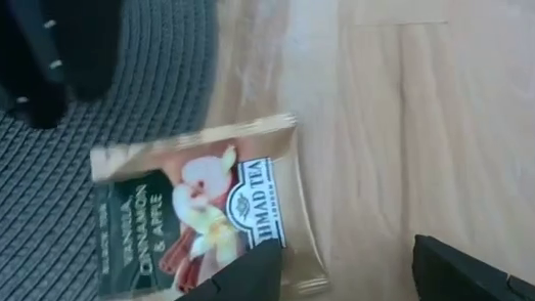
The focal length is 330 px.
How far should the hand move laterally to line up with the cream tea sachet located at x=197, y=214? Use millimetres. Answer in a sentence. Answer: To line the gripper up with the cream tea sachet located at x=197, y=214, it needs to move 54 millimetres to the left.
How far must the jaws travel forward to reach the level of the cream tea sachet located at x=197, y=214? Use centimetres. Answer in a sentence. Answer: Measured along the approach axis, the fingertips are short of the cream tea sachet located at x=197, y=214 by 1.7 centimetres.
